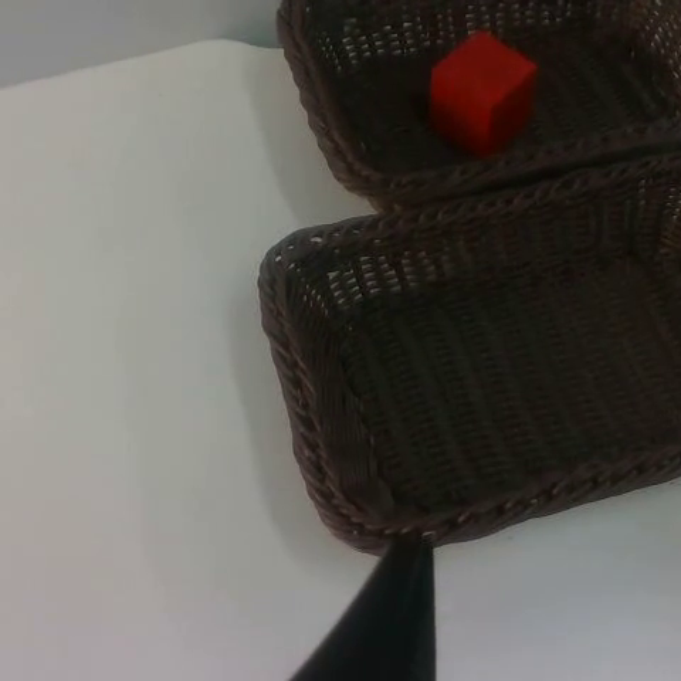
The real width of the red cube is roughly 2.8 inches.
